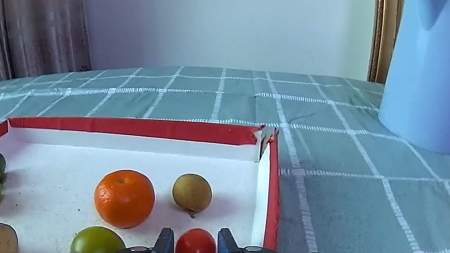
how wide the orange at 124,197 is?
My estimate is 44 mm.

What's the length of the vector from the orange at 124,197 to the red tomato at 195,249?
roughly 77 mm

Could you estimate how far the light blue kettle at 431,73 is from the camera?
Close to 270 mm.

